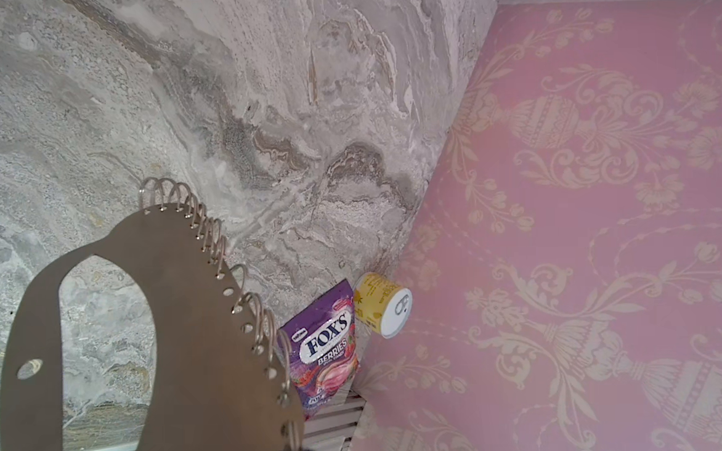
### Give me the range from the camera to the spot at (673, 334). I need it in inches. Tell me briefly.
The spot at (673, 334) appears at a camera distance of 22.9 inches.

### How much is the distance from the spot at (672, 257) to the spot at (545, 235), in inches? Tell me briefly.
From the spot at (672, 257) to the spot at (545, 235) it is 5.7 inches.

### How long would a straight line from the spot at (267, 159) to the spot at (413, 343) be, in inches? Tell me briefly.
The spot at (267, 159) and the spot at (413, 343) are 17.8 inches apart.

### Report the point-to-point distance between the spot at (673, 86) and the spot at (673, 334). I need it in inches. Tell me briefly.
Going straight from the spot at (673, 86) to the spot at (673, 334) covers 12.0 inches.

